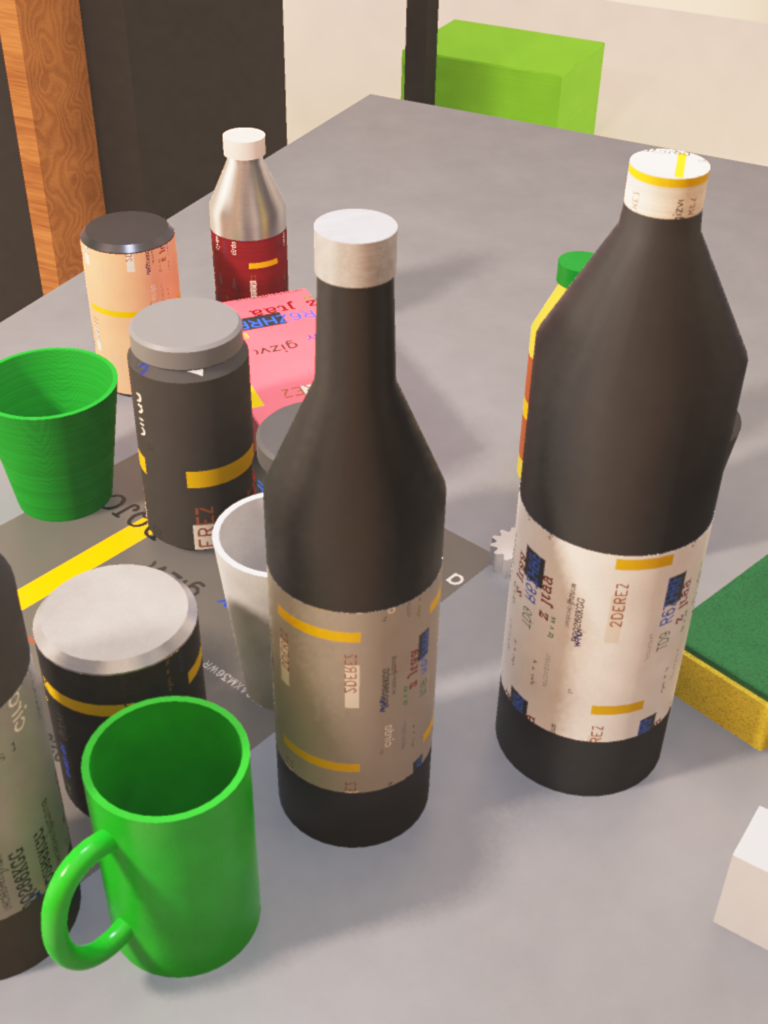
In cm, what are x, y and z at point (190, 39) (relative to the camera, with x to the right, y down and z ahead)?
(-29.9, -73.1, 189.5)

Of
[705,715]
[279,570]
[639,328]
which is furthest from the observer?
[705,715]

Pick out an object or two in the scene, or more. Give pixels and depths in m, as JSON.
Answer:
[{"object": "jar", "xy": [191, 416], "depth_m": 0.701}, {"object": "bottle", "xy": [247, 222], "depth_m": 0.889}]

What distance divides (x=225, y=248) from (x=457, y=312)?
219 millimetres

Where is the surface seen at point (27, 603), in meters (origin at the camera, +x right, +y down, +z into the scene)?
(-0.211, 0.054, 0.725)

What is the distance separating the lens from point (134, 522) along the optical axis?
2.592 feet

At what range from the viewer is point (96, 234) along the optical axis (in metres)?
0.853

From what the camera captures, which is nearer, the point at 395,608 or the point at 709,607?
the point at 395,608

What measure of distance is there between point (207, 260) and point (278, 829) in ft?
2.106

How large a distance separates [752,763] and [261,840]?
256mm

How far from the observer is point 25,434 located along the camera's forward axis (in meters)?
0.736

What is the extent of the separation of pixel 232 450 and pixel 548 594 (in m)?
0.251

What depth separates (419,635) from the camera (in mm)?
522

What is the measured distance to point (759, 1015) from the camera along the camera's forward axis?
0.522 metres

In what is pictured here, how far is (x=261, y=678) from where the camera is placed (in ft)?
2.112

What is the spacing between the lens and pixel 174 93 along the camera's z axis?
1897 millimetres

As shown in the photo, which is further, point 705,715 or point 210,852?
point 705,715

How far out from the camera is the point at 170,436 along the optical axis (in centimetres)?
71.1
